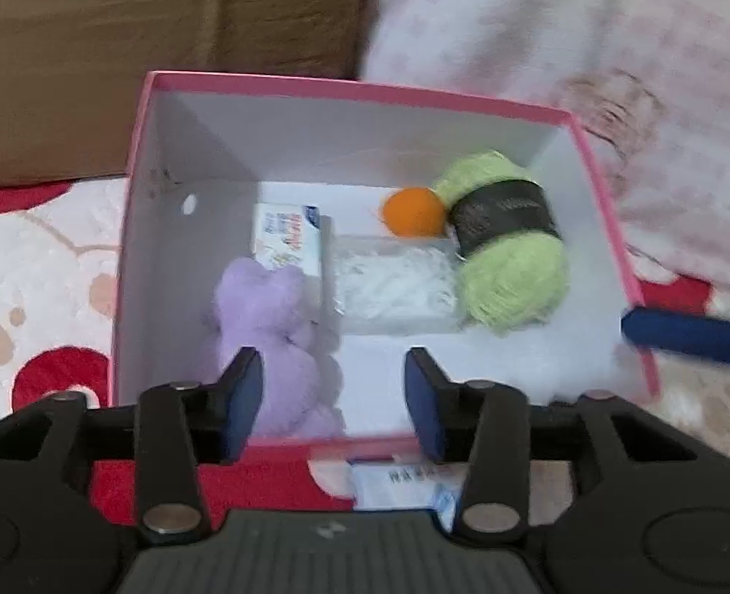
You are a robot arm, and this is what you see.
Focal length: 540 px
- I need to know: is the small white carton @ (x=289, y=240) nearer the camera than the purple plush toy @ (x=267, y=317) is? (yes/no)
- No.
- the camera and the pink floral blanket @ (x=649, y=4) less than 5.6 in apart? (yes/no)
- No.
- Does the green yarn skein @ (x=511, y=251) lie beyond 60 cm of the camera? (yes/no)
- No.
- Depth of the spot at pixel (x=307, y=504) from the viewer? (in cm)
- 31.5 cm.
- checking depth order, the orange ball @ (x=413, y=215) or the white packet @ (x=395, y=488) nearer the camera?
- The white packet.
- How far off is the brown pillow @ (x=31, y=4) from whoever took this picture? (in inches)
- 10.0 in.
